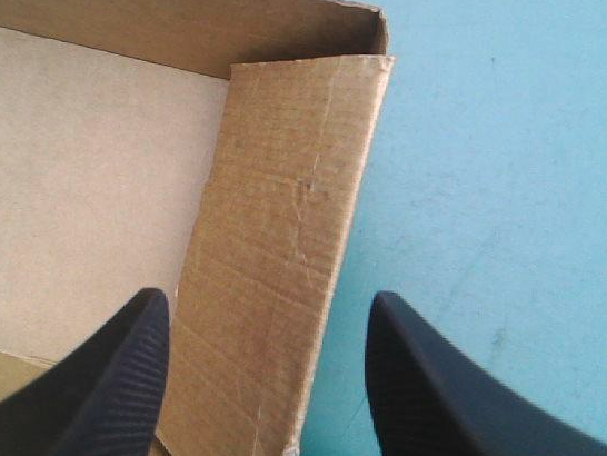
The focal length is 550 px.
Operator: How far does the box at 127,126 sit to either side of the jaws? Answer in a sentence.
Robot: The side offset from the fingertips to the box at 127,126 works out to 3.0 in left.
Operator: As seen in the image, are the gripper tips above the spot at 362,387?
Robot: Yes.
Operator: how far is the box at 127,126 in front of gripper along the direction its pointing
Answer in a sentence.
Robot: The remaining forward travel before the fingers are even with the box at 127,126 is 7.5 in.
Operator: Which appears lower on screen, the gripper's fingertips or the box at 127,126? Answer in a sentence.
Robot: In the picture, the gripper's fingertips appear lower than the box at 127,126.
